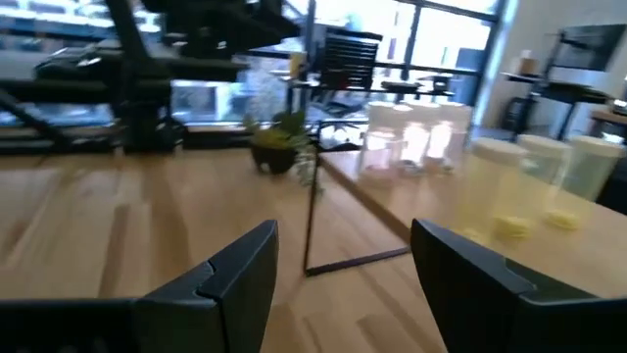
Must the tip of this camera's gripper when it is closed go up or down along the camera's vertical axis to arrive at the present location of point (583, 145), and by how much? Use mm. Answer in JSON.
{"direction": "up", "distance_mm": 39}

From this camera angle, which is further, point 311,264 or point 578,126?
point 578,126

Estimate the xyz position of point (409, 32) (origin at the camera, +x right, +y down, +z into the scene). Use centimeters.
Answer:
(114.9, -183.4, 402.9)

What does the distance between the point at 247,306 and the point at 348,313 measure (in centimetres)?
27.9

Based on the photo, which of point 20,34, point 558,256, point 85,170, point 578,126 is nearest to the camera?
point 558,256

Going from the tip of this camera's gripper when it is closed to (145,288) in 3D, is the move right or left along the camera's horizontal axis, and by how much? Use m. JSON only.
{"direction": "left", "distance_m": 0.187}

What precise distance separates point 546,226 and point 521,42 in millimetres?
4860

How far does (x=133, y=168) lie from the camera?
568 mm

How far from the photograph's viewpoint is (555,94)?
2997mm

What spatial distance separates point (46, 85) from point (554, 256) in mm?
1099

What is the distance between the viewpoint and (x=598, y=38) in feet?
8.918

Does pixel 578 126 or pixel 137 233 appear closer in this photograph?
pixel 137 233

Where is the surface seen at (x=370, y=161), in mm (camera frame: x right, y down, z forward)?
(40, -12, 252)

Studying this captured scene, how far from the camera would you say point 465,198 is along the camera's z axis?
9.60 inches

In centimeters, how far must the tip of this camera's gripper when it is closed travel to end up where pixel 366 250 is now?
33.4

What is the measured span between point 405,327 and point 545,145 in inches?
8.67

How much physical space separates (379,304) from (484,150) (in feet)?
0.679

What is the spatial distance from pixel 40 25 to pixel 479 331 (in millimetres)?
3706

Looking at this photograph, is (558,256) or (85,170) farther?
(85,170)

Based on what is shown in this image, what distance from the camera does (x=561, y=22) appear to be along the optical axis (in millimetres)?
3638

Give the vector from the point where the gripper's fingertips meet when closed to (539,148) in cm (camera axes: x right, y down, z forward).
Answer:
(11.6, -3.5, 7.3)

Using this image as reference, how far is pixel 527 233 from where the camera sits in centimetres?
20.9

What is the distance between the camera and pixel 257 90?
10.831 ft

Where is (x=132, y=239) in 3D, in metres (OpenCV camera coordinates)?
(-0.230, 0.077, 0.388)

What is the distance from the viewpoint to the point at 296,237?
1.428ft

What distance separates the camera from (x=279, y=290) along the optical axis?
341mm

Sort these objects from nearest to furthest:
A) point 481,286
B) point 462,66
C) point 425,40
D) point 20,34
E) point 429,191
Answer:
1. point 481,286
2. point 429,191
3. point 20,34
4. point 425,40
5. point 462,66
